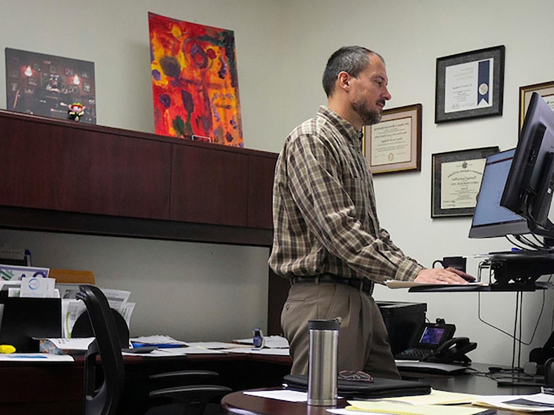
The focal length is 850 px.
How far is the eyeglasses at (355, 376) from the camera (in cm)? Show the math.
Edge pixels: (337, 377), (373, 378)
True size parallel to the image plane ≈ 7.9 cm
Apparent size = √((373 - 337)² + (378 - 377)²) = 36 px
Depth = focal length · true size / apparent size = 850 · 7.9 / 36 = 186.5 cm
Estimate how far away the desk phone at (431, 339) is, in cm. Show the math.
Edge pixels: (395, 355), (471, 360)
True size parallel to the image plane ≈ 30.0 cm
Apparent size = √((471 - 395)² + (360 - 355)²) = 76 px
Depth = focal length · true size / apparent size = 850 · 30.0 / 76 = 335.5 cm
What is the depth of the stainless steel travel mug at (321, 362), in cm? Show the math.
Edge pixels: (324, 319), (323, 407)
True size parallel to the image plane ≈ 16.9 cm
Apparent size = √((324 - 323)² + (407 - 319)²) = 88 px
Depth = focal length · true size / apparent size = 850 · 16.9 / 88 = 163.2 cm
